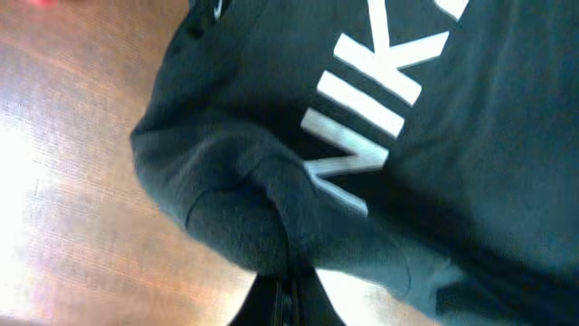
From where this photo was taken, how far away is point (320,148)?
about 22.5 centimeters
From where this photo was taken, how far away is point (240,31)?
about 19.7 centimeters
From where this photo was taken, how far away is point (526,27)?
about 24.1 centimeters
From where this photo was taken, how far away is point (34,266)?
about 21.9 centimeters
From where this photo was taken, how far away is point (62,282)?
about 22.6 centimeters
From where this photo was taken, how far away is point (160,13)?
about 19.7 centimeters
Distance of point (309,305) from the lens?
about 6.1 centimeters
